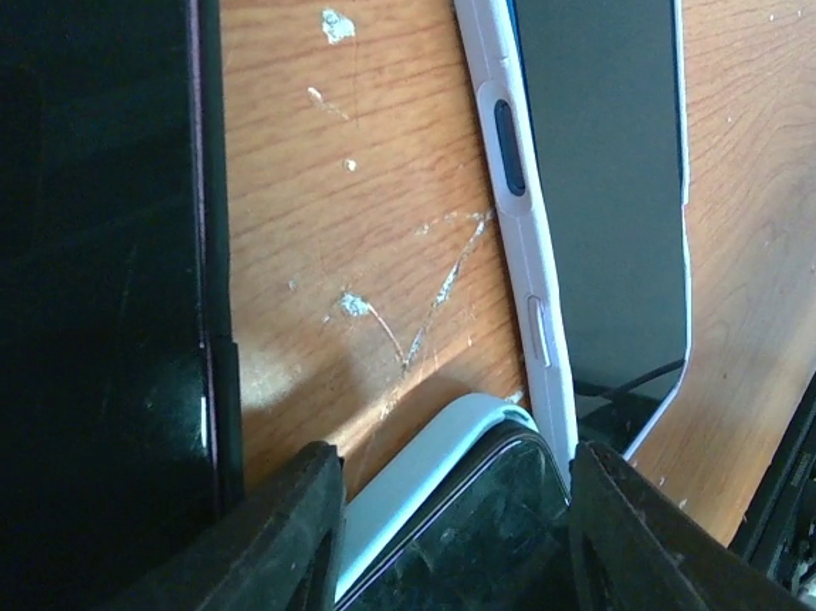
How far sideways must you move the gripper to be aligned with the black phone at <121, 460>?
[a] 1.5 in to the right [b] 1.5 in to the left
b

